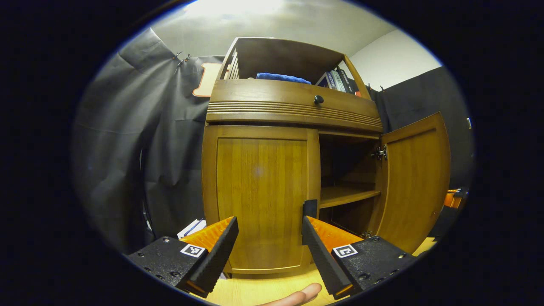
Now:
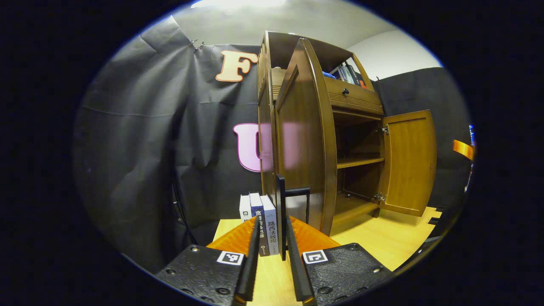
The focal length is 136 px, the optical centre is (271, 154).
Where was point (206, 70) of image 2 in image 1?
[186, 84]
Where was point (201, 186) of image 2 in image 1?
[169, 203]
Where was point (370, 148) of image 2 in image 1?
[364, 177]
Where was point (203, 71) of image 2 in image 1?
[184, 85]
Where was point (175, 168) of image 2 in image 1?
[144, 183]
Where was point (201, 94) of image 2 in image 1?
[177, 111]
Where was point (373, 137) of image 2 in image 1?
[369, 163]
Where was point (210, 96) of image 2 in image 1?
[185, 113]
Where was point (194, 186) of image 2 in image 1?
[161, 202]
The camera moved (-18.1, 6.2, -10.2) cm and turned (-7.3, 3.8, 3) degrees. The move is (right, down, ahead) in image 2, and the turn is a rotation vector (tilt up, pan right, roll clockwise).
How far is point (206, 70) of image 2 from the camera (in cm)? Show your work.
Same point in image 1: (186, 84)
Lens distortion: too large to triangulate
Estimated depth ~ 59.7 cm
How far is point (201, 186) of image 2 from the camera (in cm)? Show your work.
Same point in image 1: (169, 203)
Lens distortion: too large to triangulate
Estimated depth ~ 58.9 cm
